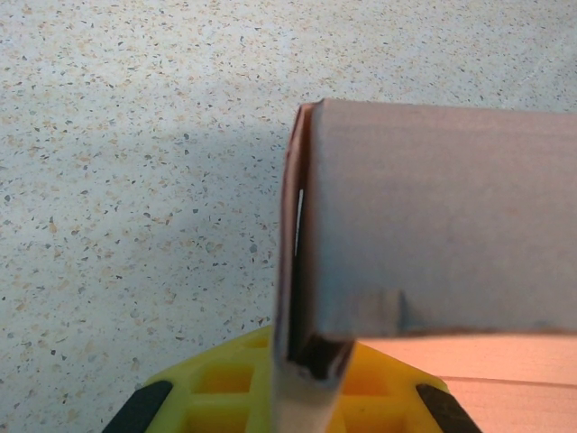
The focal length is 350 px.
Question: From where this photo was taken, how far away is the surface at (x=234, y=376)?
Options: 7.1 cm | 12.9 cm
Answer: 7.1 cm

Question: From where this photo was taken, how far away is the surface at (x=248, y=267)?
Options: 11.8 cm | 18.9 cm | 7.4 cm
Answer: 18.9 cm

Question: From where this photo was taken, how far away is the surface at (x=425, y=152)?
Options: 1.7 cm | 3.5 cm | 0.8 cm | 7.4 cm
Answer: 7.4 cm

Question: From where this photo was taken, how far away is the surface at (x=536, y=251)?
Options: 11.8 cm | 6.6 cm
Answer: 6.6 cm

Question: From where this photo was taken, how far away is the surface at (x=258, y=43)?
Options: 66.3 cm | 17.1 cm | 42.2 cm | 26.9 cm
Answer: 26.9 cm

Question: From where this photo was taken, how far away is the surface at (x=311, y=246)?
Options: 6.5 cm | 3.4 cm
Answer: 6.5 cm

